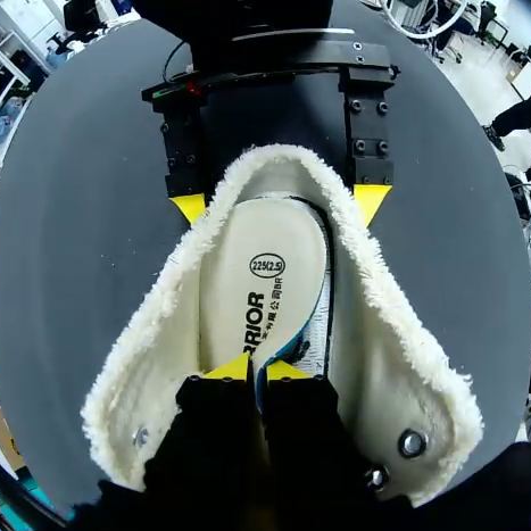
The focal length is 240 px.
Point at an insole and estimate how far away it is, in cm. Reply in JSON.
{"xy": [262, 273], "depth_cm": 10.6}
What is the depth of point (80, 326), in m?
0.149
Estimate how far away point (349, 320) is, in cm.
8.9
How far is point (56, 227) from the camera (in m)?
0.164
